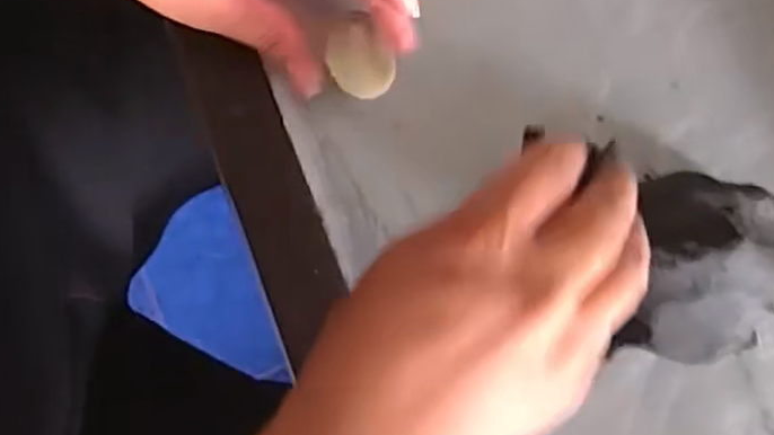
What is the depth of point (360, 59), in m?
0.356
